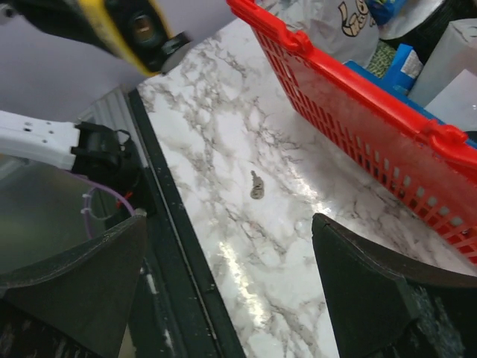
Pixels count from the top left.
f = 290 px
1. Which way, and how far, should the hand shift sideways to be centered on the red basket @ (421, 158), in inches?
right by 6.6 inches
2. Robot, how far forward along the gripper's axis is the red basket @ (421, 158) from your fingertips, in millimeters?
97 millimeters
